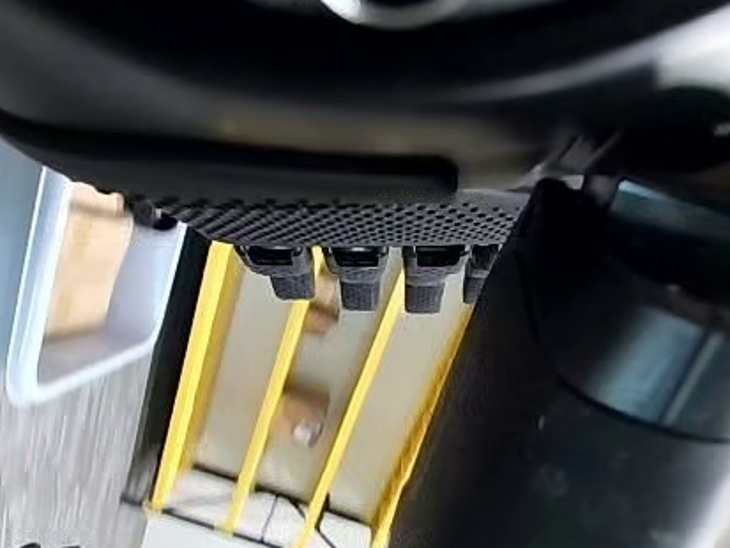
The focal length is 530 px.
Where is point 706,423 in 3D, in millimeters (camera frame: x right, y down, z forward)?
(37, 16, 55)

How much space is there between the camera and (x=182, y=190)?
0.243 feet

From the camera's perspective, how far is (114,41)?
56 millimetres

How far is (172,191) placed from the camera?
0.246 ft

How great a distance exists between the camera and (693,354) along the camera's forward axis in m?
0.05

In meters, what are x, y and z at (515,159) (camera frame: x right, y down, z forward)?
(0.016, -0.012, 0.060)

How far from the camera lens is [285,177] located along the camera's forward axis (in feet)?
0.22

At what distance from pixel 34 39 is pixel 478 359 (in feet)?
0.19

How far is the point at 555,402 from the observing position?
0.06 m

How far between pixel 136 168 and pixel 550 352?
0.05 meters

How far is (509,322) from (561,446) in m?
0.02

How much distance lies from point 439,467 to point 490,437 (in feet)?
0.04

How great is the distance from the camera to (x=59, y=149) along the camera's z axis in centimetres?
6.7

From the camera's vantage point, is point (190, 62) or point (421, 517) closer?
point (190, 62)

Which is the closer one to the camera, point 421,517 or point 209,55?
point 209,55

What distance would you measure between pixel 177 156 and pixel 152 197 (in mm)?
14

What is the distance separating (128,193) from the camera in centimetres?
7.8

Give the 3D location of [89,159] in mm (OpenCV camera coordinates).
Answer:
(-32, -13, 68)

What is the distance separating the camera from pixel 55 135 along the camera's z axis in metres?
0.07

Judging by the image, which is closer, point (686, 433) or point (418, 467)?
point (686, 433)

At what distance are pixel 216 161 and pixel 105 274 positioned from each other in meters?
0.94
